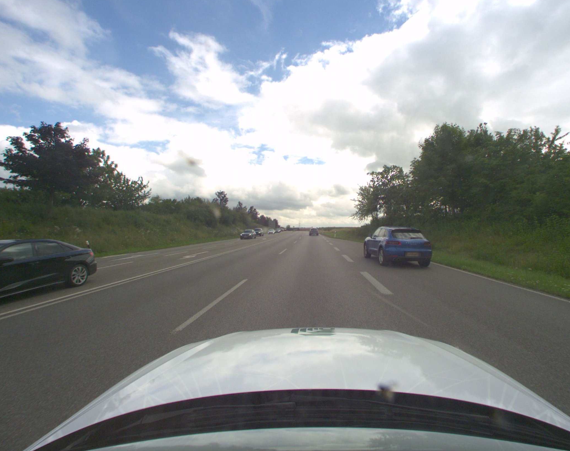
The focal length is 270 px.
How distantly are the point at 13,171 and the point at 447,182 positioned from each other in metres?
35.2

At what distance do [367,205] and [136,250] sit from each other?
31155 mm

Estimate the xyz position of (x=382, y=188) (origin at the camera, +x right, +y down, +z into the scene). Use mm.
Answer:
(13004, -4828, 34320)

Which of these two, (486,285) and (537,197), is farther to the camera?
(537,197)

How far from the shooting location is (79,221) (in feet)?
83.8

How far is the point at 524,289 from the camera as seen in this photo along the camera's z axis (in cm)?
623

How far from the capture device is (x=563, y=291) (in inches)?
222

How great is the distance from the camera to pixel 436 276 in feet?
26.6

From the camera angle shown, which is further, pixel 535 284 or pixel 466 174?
pixel 466 174

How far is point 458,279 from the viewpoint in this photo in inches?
295

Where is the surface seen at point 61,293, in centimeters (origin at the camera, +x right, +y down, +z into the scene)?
(-558, 169, 736)

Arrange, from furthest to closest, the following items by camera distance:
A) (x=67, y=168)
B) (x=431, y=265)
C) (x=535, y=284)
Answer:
(x=67, y=168) → (x=431, y=265) → (x=535, y=284)

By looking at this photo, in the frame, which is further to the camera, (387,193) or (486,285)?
(387,193)

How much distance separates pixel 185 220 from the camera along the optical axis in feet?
146

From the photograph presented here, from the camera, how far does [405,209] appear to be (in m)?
29.0

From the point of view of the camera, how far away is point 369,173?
3643 centimetres

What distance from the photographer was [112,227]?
27498mm

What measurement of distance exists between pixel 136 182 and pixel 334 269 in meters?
37.7

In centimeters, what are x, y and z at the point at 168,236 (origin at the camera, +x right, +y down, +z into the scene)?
(-1378, 133, 3383)

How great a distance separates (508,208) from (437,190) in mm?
6634

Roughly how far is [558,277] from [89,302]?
13.1 metres

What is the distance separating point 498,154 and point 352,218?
988 inches

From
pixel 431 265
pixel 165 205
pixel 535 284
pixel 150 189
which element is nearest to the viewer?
pixel 535 284
